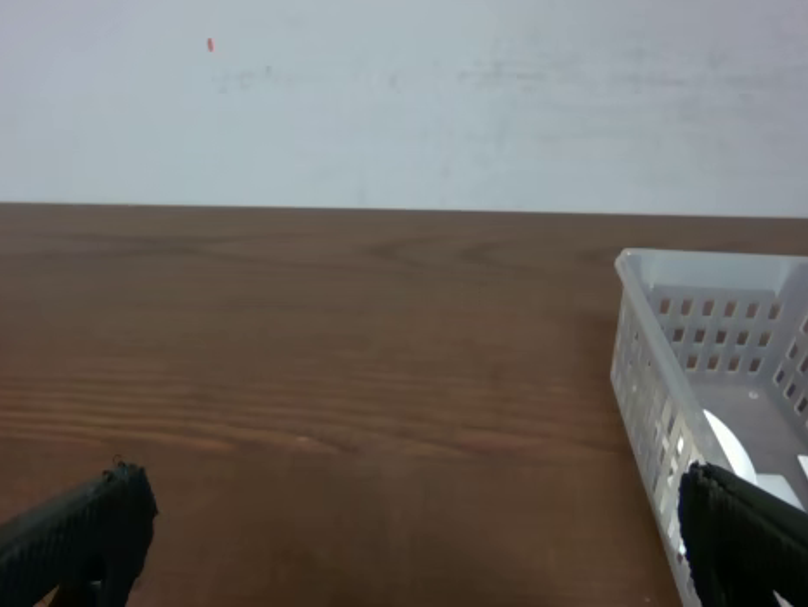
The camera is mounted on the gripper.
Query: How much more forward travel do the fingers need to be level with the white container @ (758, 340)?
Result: 24.1 cm ahead.
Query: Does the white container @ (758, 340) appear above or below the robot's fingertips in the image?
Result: The white container @ (758, 340) appears above the robot's fingertips in the image.
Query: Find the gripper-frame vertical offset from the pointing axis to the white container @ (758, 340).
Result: Move 11.3 cm down.
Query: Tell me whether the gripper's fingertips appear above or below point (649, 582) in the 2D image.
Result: In the 2D image, the gripper's fingertips are above point (649, 582).
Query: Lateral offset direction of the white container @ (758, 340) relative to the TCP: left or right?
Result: Should be right.
